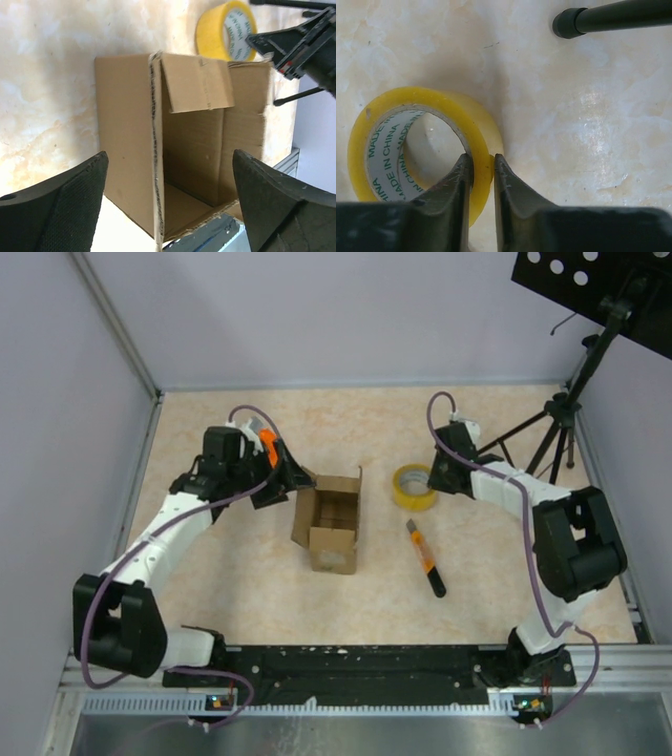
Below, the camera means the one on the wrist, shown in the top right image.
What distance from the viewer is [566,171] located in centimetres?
18.7

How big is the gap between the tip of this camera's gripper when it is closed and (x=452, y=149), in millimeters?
56

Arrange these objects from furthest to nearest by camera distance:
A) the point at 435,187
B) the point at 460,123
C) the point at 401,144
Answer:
the point at 401,144 > the point at 460,123 > the point at 435,187

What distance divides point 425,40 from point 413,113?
0.060 meters

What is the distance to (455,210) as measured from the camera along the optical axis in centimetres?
7.0

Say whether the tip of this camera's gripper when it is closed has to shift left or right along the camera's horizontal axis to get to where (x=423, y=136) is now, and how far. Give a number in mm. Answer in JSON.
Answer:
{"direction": "left", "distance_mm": 58}

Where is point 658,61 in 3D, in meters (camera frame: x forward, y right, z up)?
(0.165, 0.108, 0.045)

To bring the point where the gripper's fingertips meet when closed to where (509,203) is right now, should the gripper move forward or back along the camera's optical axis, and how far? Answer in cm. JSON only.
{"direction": "back", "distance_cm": 7.5}

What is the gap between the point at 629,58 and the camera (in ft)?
0.545

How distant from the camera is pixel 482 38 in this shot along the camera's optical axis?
0.572 ft

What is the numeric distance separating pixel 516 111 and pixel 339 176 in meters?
0.187

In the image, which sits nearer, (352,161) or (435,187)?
(435,187)

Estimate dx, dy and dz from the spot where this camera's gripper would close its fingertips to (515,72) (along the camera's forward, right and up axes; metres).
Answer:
(0.028, 0.022, 0.063)

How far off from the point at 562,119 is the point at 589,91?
29 millimetres

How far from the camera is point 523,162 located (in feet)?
0.623

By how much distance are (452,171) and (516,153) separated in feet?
0.291

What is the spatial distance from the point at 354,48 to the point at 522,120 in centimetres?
15.7

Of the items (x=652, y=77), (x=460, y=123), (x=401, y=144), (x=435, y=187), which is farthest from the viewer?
(x=401, y=144)

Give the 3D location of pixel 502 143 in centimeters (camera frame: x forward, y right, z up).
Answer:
(18.7, -0.1, -1.4)

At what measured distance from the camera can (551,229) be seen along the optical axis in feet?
0.104

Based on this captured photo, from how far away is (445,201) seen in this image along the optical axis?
7.5 centimetres

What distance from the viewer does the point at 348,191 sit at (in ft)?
0.709

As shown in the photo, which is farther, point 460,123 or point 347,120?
point 347,120

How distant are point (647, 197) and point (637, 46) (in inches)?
4.56

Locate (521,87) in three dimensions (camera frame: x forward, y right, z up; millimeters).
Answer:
(178, 13, 30)

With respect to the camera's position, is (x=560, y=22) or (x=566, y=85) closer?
(x=560, y=22)

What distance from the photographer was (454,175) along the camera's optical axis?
0.336 feet
